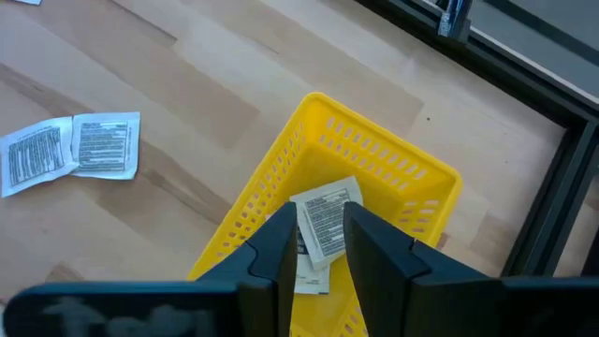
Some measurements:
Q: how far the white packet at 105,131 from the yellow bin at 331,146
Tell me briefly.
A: Approximately 17.8 cm.
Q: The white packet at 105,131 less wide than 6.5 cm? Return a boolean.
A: True
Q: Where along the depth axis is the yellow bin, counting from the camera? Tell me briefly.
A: Depth: 23.4 cm.
